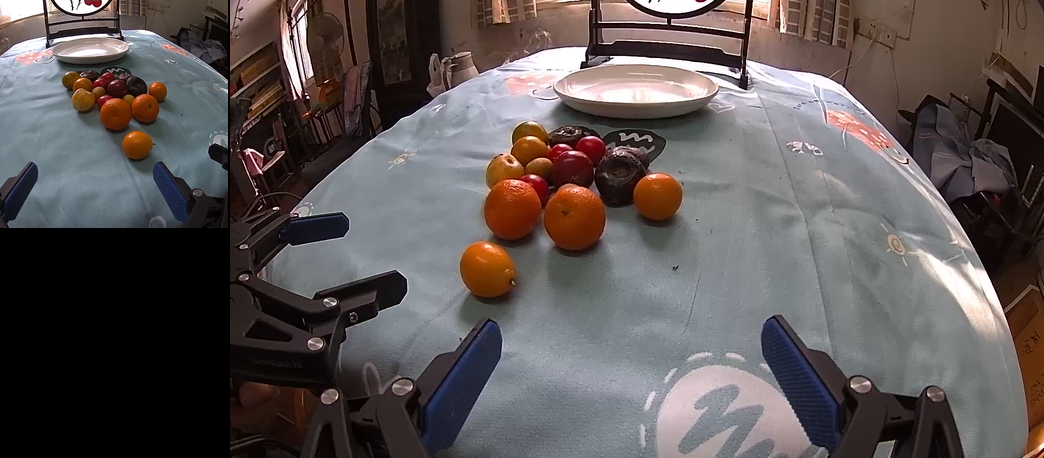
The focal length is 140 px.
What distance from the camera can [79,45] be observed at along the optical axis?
0.498 meters

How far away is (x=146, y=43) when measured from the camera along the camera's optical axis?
58.3cm

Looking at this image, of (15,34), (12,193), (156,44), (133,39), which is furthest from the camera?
(15,34)

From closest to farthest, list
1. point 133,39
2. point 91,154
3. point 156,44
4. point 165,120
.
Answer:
point 91,154, point 165,120, point 156,44, point 133,39

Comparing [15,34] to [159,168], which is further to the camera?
[15,34]

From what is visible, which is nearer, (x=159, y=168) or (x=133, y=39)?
(x=159, y=168)

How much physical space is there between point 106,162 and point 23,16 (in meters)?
1.327

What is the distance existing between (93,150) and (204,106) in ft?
0.832

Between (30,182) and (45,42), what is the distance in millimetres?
714

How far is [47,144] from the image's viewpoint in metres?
0.184

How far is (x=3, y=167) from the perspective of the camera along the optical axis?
14.3 centimetres

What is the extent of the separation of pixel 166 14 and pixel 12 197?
1688 mm

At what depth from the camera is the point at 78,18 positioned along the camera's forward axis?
1.027 meters

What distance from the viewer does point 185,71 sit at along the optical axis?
0.389 metres

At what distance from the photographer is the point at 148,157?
0.586 feet

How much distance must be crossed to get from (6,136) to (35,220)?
15.0cm

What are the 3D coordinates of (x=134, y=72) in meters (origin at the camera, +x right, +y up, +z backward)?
(0.054, 0.107, -0.357)

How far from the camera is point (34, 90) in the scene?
0.277 meters

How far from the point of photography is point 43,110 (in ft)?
0.772

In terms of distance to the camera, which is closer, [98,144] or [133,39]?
[98,144]

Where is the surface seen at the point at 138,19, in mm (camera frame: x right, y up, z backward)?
(266, 909, -1145)

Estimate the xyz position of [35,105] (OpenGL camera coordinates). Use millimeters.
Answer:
(-151, 18, -244)

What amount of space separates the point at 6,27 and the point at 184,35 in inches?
63.31
